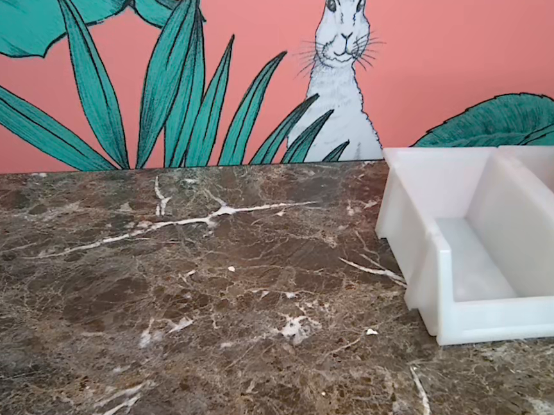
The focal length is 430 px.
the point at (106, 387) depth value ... 29.7 centimetres
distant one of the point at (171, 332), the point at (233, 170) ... the point at (233, 170)
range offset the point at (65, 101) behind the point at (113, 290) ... 12.9 centimetres
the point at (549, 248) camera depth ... 34.1 centimetres
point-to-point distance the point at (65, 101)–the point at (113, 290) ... 23.6 centimetres
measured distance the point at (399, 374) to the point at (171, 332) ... 18.0 centimetres
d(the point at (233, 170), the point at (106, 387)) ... 28.9 centimetres
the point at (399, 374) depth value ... 31.5 centimetres
